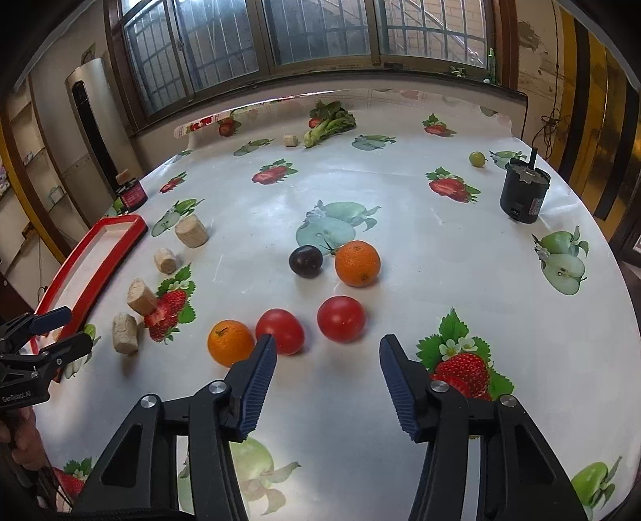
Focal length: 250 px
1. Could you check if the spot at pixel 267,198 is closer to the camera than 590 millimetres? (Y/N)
Y
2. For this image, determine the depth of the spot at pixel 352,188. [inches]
About 11.9 inches
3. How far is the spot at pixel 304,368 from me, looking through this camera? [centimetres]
About 16.3 centimetres
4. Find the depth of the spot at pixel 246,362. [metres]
About 0.094 metres
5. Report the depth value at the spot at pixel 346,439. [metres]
About 0.128 metres
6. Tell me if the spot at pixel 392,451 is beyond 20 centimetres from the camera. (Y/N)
N
